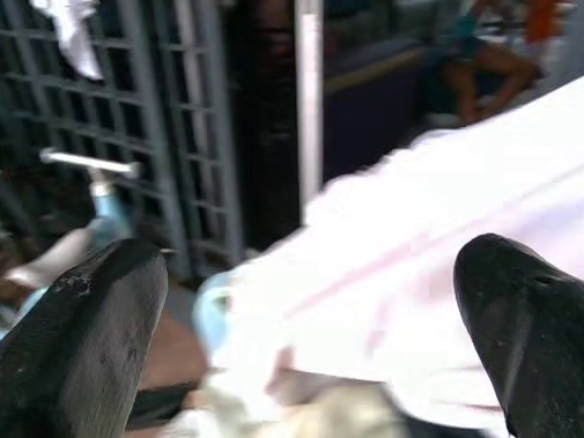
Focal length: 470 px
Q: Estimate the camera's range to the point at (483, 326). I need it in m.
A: 0.091 meters, roughly.
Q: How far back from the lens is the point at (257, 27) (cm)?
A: 102.4 centimeters.
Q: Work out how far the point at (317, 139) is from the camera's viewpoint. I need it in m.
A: It's 1.081 meters away.
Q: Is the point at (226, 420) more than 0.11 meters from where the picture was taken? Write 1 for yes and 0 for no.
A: 1
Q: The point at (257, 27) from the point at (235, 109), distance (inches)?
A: Estimated: 7.2 inches.
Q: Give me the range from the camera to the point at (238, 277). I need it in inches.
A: That's 13.7 inches.
